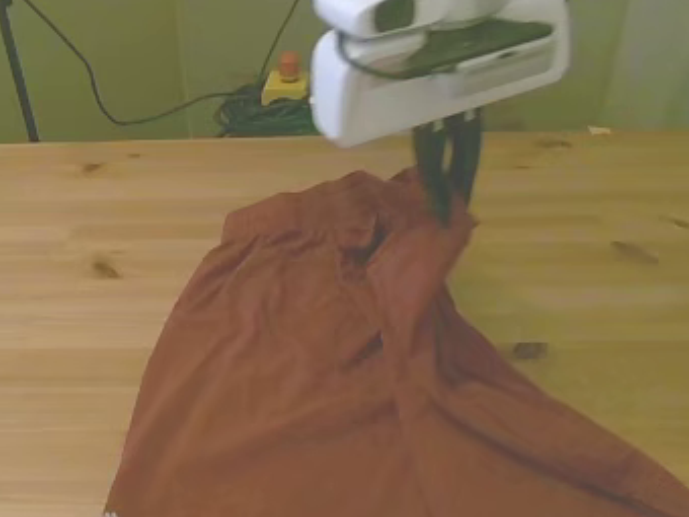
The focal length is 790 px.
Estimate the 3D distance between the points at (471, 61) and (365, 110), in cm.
8.6
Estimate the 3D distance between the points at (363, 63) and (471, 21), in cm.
7.4
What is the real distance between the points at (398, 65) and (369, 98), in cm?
2.9
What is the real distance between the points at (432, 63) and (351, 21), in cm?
8.5
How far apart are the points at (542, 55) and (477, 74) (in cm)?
5.6
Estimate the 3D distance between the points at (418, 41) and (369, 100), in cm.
5.1
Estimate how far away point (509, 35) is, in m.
0.563
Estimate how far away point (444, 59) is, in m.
0.551
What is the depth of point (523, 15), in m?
0.556
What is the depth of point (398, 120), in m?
0.556
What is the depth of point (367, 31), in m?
0.499
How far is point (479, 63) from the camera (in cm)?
56.1
